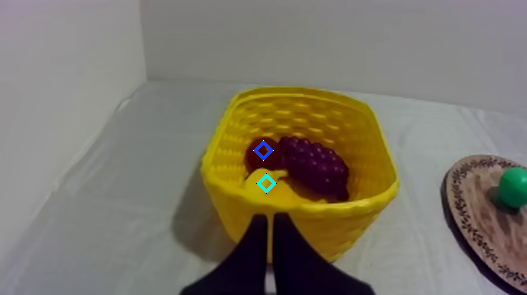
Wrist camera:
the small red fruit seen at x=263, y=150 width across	4.7cm.
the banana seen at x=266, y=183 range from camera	38.2cm.
